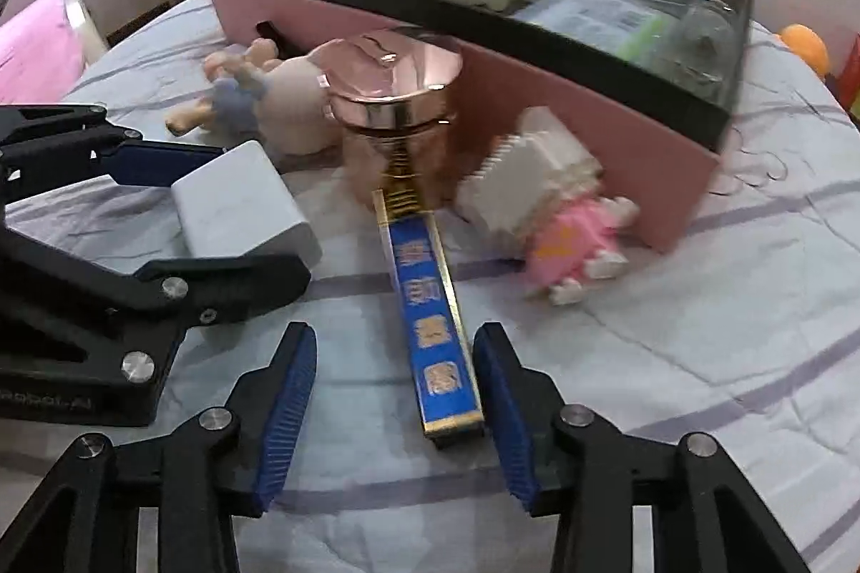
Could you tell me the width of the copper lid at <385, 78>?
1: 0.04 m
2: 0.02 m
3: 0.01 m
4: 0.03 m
1: 0.04 m
